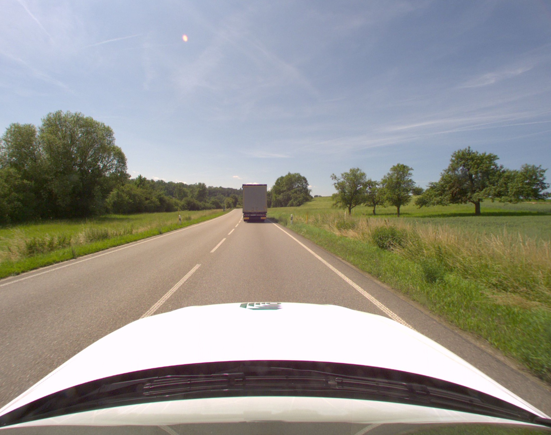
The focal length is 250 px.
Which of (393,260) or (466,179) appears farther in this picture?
(466,179)

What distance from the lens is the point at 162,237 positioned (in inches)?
506

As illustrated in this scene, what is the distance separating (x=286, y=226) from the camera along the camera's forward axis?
804 inches

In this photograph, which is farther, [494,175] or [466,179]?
[466,179]

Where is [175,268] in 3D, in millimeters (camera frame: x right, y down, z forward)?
(-2569, 1284, 6376)

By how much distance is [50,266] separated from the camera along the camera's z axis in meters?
6.46

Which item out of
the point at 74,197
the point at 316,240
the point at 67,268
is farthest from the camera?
the point at 74,197

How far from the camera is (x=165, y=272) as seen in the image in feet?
19.4

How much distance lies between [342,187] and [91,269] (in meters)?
28.9

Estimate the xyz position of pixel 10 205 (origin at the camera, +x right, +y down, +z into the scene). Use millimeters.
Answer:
(-26770, -1119, 23556)

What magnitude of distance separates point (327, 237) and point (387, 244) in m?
3.98

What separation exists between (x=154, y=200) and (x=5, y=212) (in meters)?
47.7

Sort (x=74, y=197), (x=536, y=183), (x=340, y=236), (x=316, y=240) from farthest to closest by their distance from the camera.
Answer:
1. (x=74, y=197)
2. (x=536, y=183)
3. (x=340, y=236)
4. (x=316, y=240)

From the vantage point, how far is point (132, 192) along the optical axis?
2248 inches

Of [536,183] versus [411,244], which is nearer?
[411,244]

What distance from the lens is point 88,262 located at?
6.90 m

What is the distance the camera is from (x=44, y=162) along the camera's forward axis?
90.0ft

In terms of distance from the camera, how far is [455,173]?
29.7 m

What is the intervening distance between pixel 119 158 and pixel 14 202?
15441mm

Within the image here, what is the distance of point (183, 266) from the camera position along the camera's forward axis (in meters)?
6.51

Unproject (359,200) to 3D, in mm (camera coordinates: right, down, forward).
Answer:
(10320, -2110, 32466)

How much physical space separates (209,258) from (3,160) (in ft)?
115

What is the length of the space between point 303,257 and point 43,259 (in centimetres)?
737
